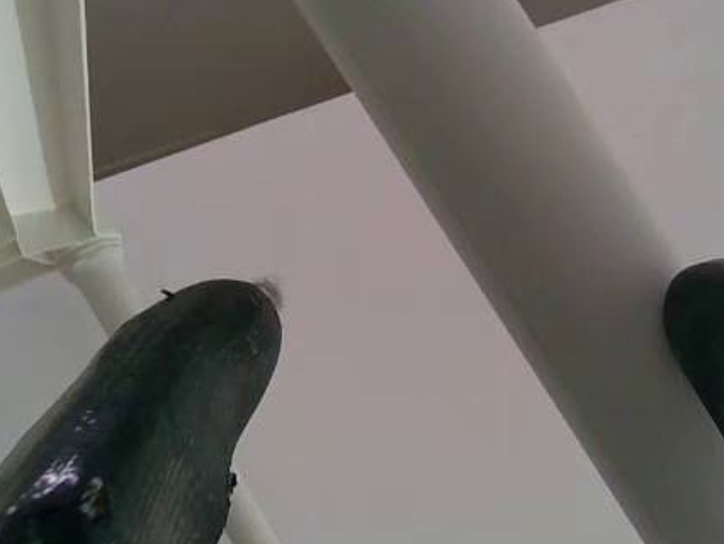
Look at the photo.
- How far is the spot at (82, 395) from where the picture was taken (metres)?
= 0.07
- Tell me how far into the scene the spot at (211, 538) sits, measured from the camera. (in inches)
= 3
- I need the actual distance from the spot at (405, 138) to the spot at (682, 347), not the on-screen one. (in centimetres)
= 5
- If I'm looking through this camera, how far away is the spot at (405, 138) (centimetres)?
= 10
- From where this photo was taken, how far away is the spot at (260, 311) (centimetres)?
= 9
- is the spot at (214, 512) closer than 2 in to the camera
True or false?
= false
